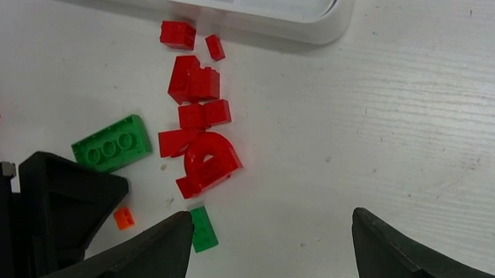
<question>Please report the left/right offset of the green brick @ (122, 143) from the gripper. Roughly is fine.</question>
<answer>left 12 centimeters</answer>
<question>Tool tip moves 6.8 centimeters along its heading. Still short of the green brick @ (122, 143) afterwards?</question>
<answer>yes</answer>
